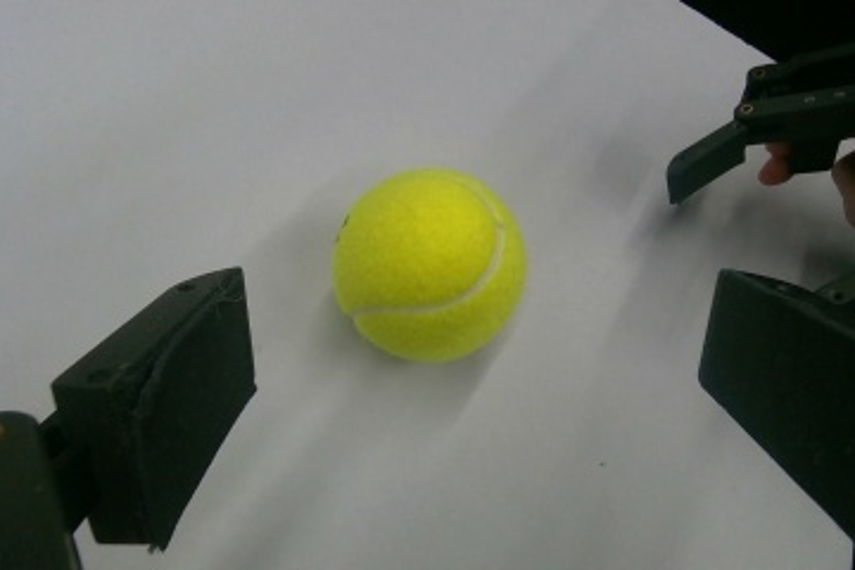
- What's the minimum gripper opening that fits around the tennis ball? [cm] Number only.
= 6.1
